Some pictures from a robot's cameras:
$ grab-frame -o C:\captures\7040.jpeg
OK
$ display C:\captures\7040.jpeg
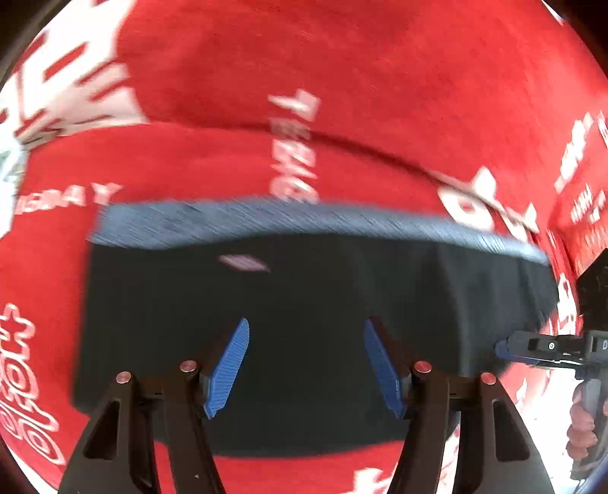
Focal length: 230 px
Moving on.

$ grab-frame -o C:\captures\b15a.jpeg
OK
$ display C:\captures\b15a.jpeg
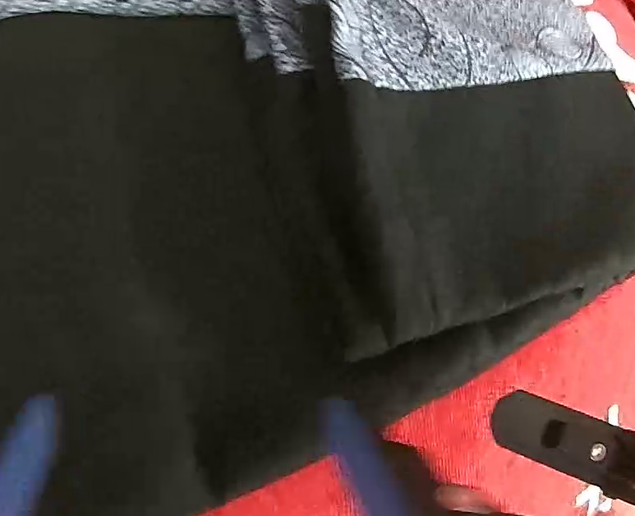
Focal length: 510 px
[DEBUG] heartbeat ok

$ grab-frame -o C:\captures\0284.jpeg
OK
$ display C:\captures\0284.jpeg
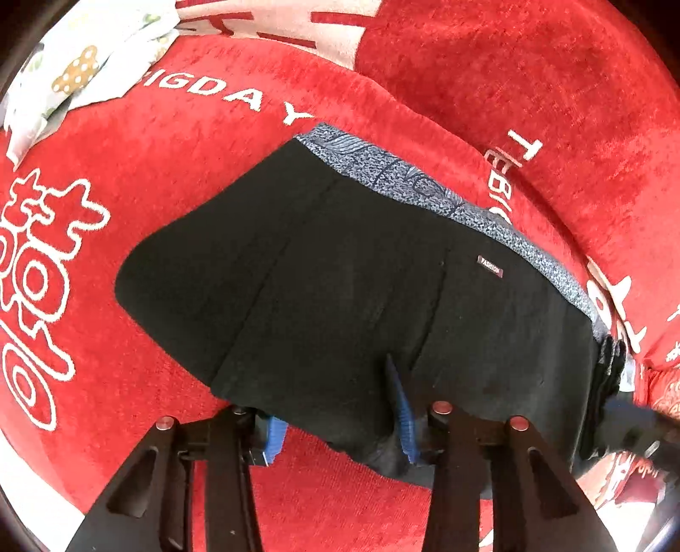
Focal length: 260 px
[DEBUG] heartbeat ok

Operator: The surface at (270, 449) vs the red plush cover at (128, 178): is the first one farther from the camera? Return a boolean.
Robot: false
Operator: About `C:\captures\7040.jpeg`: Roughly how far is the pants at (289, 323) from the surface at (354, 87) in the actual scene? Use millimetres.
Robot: About 217 millimeters.
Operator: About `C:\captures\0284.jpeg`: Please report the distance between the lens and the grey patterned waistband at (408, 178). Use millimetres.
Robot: Approximately 155 millimeters.
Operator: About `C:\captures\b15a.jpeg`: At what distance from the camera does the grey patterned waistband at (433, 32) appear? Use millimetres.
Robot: It's about 183 millimeters away.
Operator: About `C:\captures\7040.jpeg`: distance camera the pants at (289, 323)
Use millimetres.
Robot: 154 millimeters, roughly.
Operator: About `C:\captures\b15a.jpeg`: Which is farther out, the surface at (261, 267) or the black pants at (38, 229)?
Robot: The surface at (261, 267), it's more distant.
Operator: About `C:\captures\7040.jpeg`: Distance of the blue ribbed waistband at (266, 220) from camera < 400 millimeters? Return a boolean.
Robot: true
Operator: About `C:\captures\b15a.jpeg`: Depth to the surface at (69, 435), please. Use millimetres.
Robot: That's 129 millimeters.
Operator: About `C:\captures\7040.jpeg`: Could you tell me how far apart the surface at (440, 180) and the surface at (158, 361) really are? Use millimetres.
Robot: Approximately 376 millimeters.
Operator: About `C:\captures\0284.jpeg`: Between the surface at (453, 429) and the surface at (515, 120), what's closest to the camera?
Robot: I'd say the surface at (453, 429).
